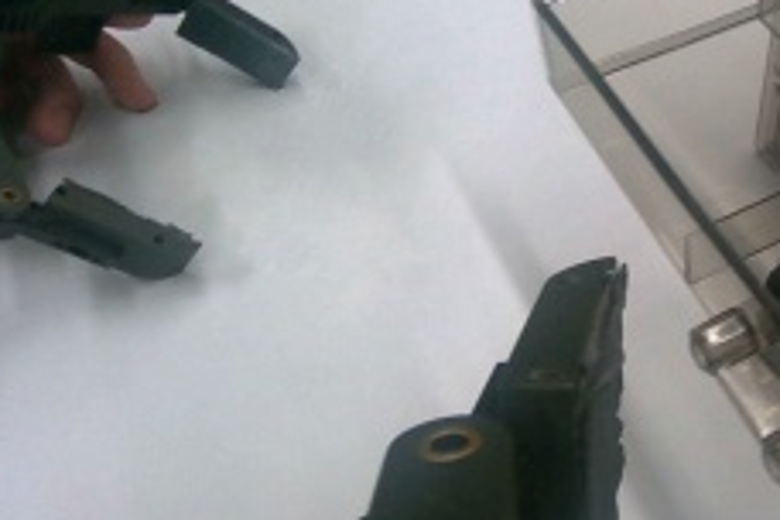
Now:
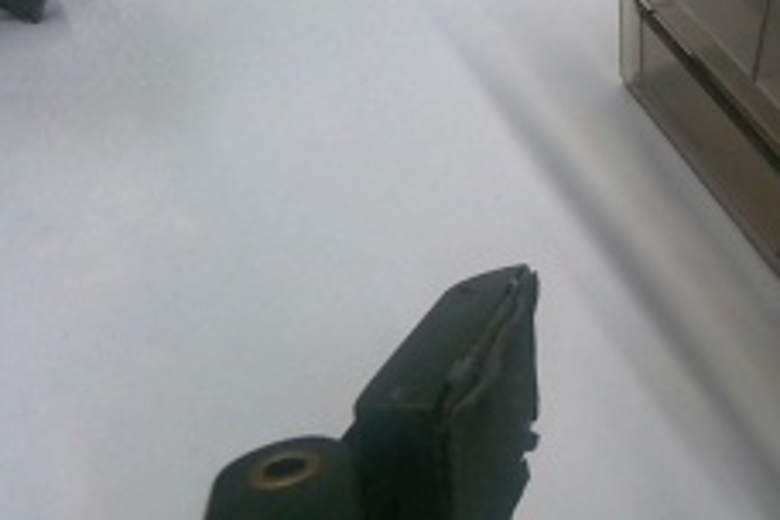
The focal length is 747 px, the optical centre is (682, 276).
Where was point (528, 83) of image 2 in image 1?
[676, 147]
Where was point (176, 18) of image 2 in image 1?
[386, 87]
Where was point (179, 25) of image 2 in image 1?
[389, 92]
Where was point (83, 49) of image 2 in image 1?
[316, 111]
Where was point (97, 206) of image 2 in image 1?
[341, 238]
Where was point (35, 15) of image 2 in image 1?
[279, 83]
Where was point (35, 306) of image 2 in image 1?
[304, 315]
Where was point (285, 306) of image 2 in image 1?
[496, 322]
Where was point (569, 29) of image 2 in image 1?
[706, 102]
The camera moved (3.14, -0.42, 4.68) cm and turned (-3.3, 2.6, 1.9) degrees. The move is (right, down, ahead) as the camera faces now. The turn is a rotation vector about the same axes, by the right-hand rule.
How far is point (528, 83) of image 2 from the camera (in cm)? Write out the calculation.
Same point in image 1: (676, 147)
Lens distortion: small
With the camera's turn undone = (676, 147) rotated by (3.3, -2.6, -1.9) degrees = (637, 103)
Disparity in x = 637 - 528 = 109 px
Pixels from centre = 637 - 682 = -45 px
Depth = (focal length * move right - pixels from centre * move ahead) / disparity = (747 * 3.14 - (-45) * 4.68) / 109 = (2345.58 - (-210.6)) / 109 = 2556.18 / 109 = 23.5 cm
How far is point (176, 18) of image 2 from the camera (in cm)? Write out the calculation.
Same point in image 1: (386, 87)
Lens distortion: small
With the camera's turn undone = (386, 87) rotated by (3.3, -2.6, -1.9) degrees = (334, 47)
Disparity in x = 334 - 176 = 158 px
Pixels from centre = 334 - 682 = -348 px
Depth = (focal length * move right - pixels from centre * move ahead) / disparity = (747 * 3.14 - (-348) * 4.68) / 158 = (2345.58 - (-1628.64)) / 158 = 3974.22 / 158 = 25.2 cm
